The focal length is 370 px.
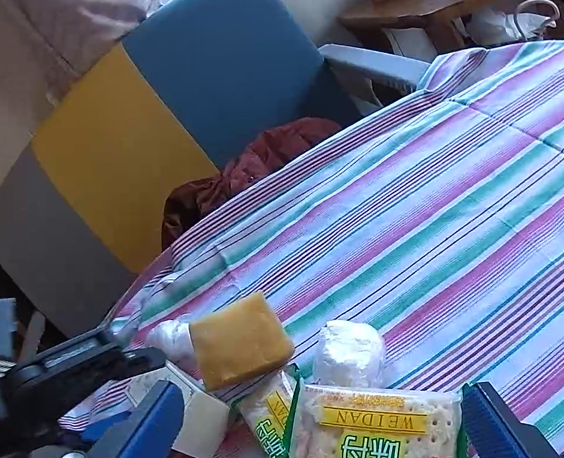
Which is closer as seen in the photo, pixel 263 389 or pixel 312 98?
pixel 263 389

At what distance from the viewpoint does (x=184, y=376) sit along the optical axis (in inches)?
10.48

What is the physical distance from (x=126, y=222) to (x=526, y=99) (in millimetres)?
919

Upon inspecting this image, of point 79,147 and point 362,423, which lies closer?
point 362,423

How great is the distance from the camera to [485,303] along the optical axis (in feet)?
0.72

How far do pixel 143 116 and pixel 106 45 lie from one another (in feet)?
0.87

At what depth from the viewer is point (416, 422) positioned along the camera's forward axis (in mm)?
169

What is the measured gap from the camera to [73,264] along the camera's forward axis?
3.146ft

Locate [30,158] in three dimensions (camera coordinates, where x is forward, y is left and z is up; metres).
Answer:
(0.857, 0.716, 0.223)

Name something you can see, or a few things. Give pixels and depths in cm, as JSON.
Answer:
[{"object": "Weidan cracker pack", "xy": [377, 439], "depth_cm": 16.9}]

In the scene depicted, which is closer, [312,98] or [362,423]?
[362,423]

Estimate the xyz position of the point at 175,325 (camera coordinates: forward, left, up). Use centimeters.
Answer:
(34.9, 10.7, -9.3)

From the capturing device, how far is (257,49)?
2.701ft

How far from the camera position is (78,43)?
0.83 metres

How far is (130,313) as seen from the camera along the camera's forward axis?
18.31 inches

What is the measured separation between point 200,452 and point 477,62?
1.942 feet

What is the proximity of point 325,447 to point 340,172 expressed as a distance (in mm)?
314

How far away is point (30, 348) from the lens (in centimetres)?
88.0
